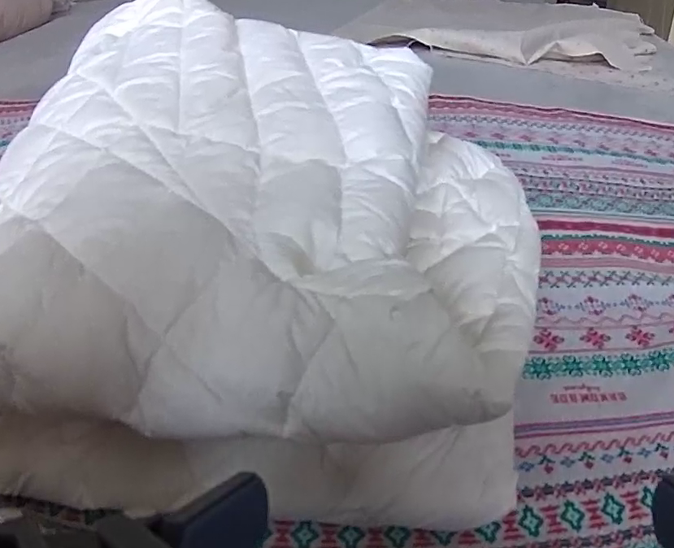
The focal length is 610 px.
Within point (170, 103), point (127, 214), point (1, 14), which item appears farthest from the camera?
point (1, 14)

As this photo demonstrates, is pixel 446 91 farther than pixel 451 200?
Yes

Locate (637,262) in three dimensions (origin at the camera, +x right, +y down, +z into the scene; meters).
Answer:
(0.202, -0.011, 0.376)

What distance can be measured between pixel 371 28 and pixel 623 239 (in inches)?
27.24

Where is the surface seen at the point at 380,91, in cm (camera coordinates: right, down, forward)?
(1.8, -8.6, 27.7)

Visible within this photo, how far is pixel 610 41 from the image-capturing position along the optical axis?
0.89 m

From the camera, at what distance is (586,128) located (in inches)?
24.05

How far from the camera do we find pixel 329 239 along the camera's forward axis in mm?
208

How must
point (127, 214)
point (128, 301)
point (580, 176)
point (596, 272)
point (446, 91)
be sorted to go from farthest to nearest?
point (446, 91) → point (580, 176) → point (596, 272) → point (127, 214) → point (128, 301)

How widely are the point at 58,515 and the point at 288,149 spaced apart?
171 millimetres

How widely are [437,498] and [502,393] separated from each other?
0.189 feet

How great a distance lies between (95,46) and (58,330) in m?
0.22

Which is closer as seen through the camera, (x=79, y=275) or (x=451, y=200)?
(x=79, y=275)

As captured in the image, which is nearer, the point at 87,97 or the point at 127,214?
the point at 127,214

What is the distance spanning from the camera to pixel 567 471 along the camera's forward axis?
227mm

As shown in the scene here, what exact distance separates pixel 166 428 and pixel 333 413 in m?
0.05

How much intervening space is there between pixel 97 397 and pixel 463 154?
0.724ft

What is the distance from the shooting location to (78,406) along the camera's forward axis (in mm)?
176

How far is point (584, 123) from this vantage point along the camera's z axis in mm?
626

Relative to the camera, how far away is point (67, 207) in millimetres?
221

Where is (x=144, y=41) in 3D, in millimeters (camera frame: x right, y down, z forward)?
(-109, -127, 303)

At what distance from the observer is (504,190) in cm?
29.3

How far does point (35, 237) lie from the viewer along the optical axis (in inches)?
8.38
